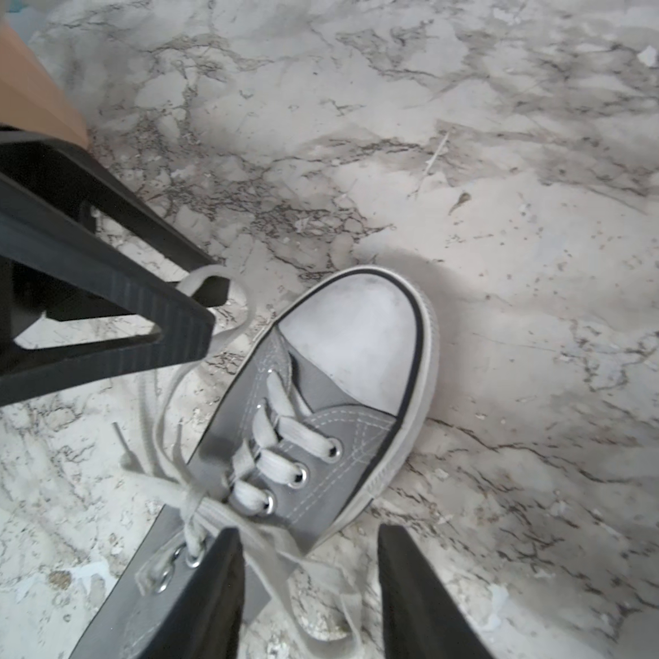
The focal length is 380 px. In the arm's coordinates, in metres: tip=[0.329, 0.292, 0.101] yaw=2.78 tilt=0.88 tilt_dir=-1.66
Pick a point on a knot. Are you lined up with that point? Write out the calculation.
Knot: at (192, 503)
Where the gripper would land if lowered straight down: (364, 526)
Gap right in the image ≈ -0.059 m
Gap up in the image ≈ 0.010 m
Image right, in the arm's axes = (cos(yaw), sin(yaw)) = (cos(2.78), sin(2.78)) = (-0.935, 0.354)
Image up, in the arm's axes = (-sin(yaw), cos(yaw)) = (-0.354, -0.935)
Move = gap right * image right + gap up * image up = -0.059 * (-0.935, 0.354) + 0.010 * (-0.354, -0.935) = (0.052, -0.030) m
New position = tip + move = (0.329, 0.292) + (0.052, -0.030) = (0.381, 0.262) m
Distance to move = sqrt(0.052^2 + (-0.030)^2) = 0.060 m
Lined up (within 0.02 m)? 0.060 >= 0.02, so no
